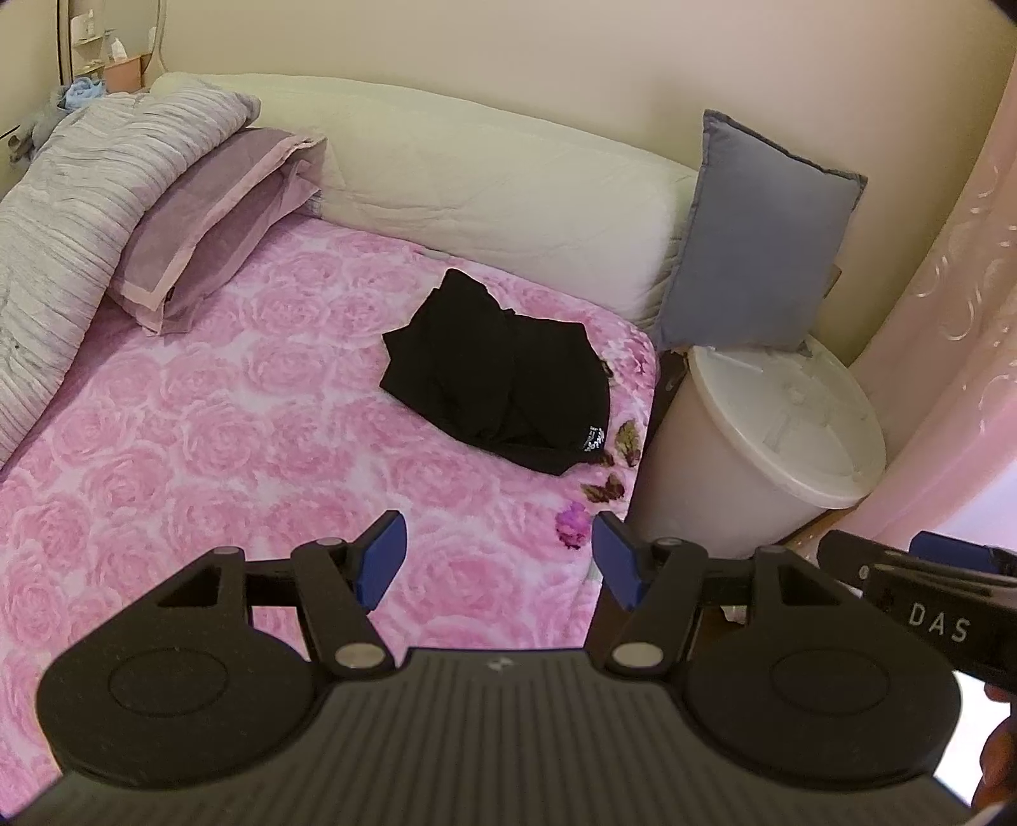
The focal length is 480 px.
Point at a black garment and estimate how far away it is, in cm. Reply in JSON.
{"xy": [503, 382], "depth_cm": 65.8}
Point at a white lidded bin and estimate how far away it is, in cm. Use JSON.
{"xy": [782, 439], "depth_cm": 72.6}
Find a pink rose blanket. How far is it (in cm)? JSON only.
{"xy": [253, 406], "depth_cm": 61.4}
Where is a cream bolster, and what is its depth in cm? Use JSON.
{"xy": [483, 184], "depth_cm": 77.9}
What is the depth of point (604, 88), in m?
0.769
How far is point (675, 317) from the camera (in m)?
0.801
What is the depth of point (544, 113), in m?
0.835
